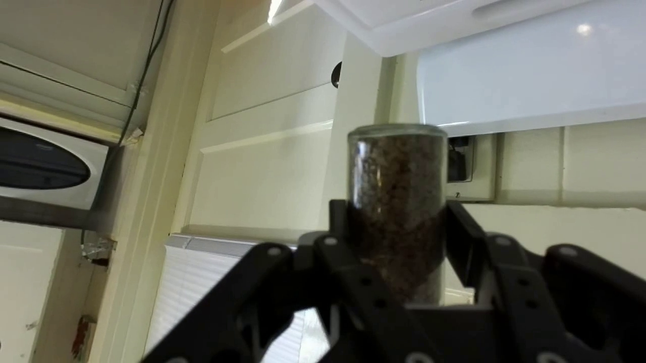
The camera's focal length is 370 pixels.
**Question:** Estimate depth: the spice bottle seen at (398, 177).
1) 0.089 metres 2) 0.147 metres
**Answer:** 2

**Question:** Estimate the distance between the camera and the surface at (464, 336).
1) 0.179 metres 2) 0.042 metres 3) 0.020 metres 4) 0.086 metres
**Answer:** 4

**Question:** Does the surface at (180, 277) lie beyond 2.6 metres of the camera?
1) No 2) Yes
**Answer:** 1

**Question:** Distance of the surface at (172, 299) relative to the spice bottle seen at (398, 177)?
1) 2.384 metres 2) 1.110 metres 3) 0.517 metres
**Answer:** 2

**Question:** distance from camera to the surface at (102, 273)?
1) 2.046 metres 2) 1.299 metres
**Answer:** 2

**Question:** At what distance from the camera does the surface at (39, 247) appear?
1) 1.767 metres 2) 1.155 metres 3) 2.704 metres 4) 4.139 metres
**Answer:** 2

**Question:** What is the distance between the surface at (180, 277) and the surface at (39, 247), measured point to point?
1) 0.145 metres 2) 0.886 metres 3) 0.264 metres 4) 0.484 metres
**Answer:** 4

